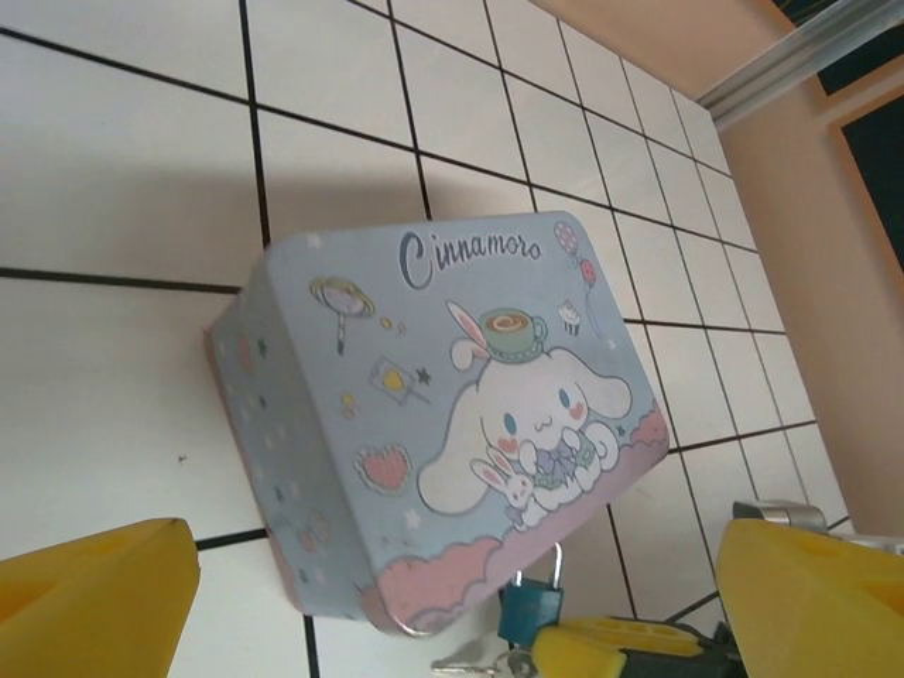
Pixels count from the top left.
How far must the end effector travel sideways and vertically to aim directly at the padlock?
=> 3.3 cm right; 13.3 cm down
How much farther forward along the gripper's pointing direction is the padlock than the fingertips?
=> About 9.4 cm
